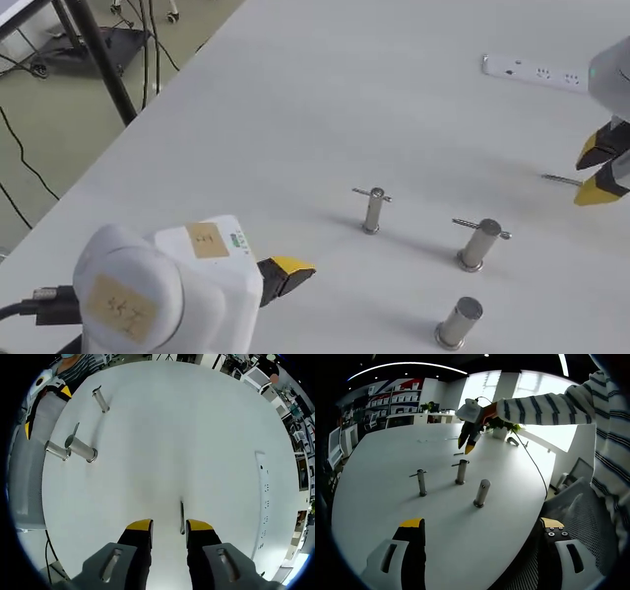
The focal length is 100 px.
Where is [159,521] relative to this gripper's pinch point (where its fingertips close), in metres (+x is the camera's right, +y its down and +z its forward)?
(-0.011, 0.005, 0.013)

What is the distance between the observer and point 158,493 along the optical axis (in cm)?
14.6

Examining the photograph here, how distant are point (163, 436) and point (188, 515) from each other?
0.422ft

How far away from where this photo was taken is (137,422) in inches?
6.45

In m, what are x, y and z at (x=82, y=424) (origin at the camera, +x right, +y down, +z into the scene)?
(-0.183, -0.112, 0.159)

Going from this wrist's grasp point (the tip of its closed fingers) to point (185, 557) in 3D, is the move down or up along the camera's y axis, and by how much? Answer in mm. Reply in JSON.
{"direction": "down", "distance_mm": 76}

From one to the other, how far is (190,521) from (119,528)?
0.348 ft

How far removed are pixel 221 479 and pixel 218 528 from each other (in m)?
0.08

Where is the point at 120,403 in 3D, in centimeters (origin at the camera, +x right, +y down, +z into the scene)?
(-9.3, -15.0, 17.1)

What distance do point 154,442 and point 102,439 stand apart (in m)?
0.09

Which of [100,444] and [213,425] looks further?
[213,425]

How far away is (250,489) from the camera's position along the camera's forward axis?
15.7 centimetres

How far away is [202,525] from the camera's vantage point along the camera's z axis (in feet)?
0.28

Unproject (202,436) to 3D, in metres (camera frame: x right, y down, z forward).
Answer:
(0.066, -0.066, 0.166)

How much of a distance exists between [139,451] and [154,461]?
1.12 inches

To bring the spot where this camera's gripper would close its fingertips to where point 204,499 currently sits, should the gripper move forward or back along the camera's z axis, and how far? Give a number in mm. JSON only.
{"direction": "forward", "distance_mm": 23}

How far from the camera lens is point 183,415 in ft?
0.56

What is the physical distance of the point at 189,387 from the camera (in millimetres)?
193

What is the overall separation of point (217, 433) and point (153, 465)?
136 millimetres

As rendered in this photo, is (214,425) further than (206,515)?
Yes

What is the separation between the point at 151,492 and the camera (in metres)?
0.14

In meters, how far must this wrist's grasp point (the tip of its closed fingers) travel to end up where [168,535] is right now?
0.03

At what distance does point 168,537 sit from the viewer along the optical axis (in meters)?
0.14

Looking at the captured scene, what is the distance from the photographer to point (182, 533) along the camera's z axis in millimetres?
137

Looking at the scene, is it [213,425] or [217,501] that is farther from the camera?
[213,425]
